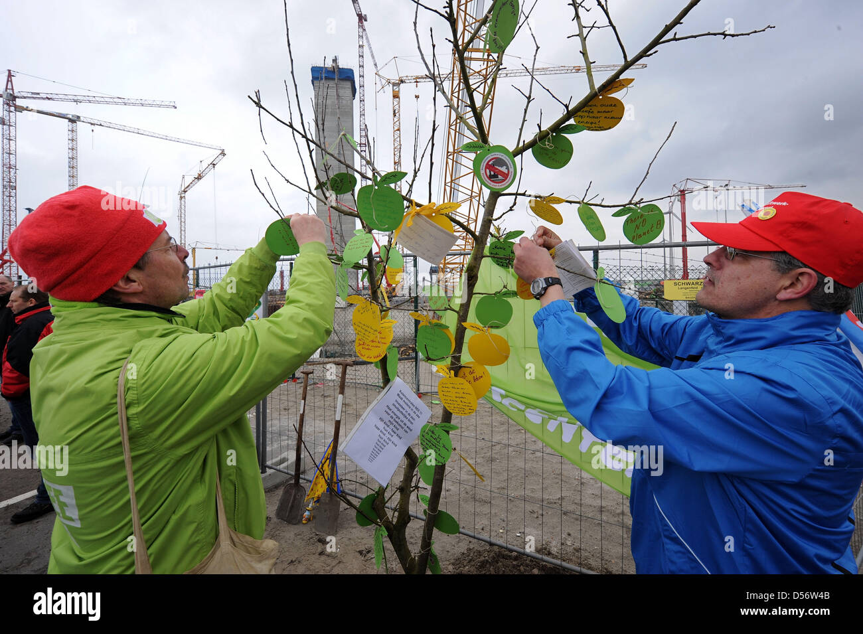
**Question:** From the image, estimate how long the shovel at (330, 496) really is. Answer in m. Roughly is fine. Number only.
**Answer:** 0.89

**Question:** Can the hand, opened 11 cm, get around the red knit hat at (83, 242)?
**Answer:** No

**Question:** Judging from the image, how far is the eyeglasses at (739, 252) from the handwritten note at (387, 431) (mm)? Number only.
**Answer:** 904

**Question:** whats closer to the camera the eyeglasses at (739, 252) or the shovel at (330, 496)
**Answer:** eyeglasses

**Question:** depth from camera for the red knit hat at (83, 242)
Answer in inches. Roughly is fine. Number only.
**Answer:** 37

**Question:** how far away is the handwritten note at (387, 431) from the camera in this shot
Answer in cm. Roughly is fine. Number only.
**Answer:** 114

